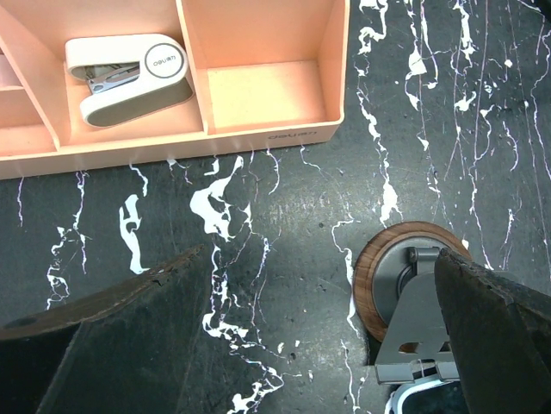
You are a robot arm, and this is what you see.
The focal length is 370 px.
- How big is the gap between the gripper tips and the white stapler near (130, 66) (inches)? A rough figure will do. Just the number.
= 6
